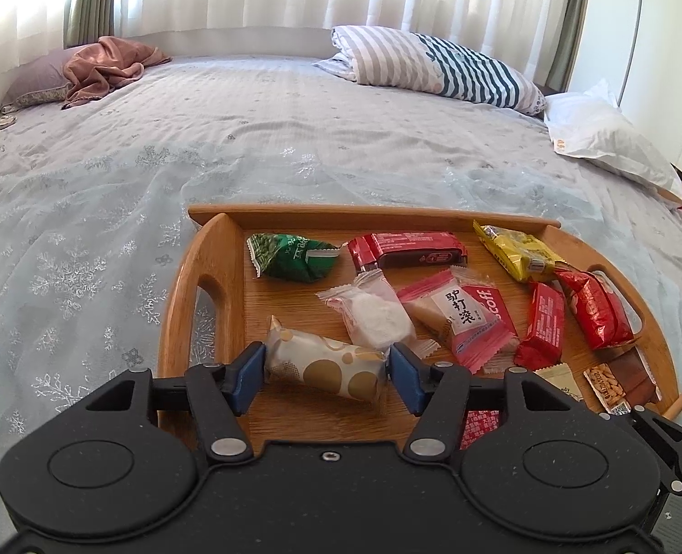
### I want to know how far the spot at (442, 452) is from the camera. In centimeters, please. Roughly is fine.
Approx. 6cm

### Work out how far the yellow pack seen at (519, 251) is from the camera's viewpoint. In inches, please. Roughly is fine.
Approx. 10in

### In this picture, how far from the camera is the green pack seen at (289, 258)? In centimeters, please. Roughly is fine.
Approx. 20cm

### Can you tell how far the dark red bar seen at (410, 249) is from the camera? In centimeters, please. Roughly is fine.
Approx. 23cm

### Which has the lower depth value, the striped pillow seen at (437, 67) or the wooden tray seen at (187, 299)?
The wooden tray

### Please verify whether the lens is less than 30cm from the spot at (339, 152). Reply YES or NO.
NO

